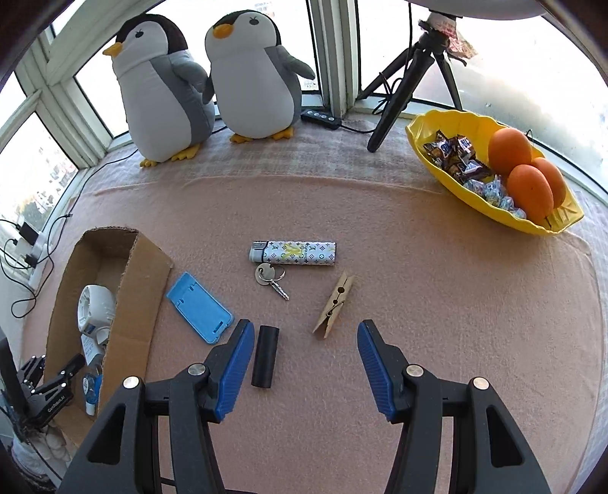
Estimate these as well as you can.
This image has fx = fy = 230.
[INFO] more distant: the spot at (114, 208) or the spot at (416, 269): The spot at (114, 208)
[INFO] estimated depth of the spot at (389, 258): 0.21 m
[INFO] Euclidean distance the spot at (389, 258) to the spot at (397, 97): 0.20 m
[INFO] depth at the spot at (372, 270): 0.21 m
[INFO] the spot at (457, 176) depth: 0.22 m
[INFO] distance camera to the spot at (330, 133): 0.31 m
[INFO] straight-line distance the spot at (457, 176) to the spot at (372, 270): 0.16 m
